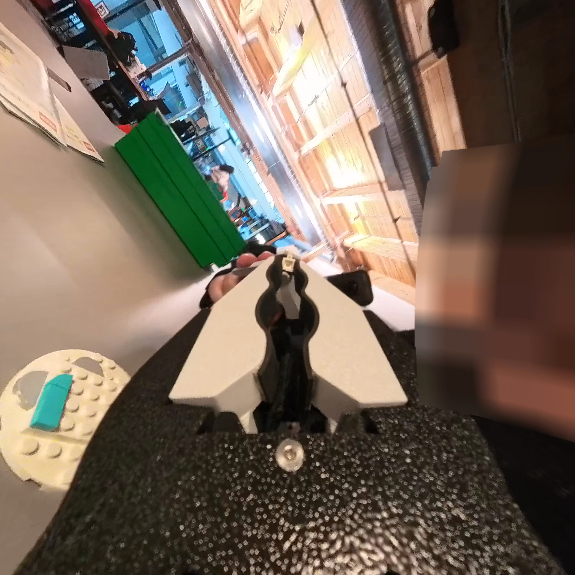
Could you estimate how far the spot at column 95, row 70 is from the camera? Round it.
Approximately 301 cm
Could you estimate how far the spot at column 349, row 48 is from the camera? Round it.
Approximately 323 cm
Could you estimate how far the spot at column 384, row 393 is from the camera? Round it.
Approximately 7 cm
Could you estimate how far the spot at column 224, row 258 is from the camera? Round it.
Approximately 48 cm
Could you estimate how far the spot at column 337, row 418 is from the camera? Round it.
Approximately 7 cm
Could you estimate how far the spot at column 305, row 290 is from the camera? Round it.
Approximately 11 cm
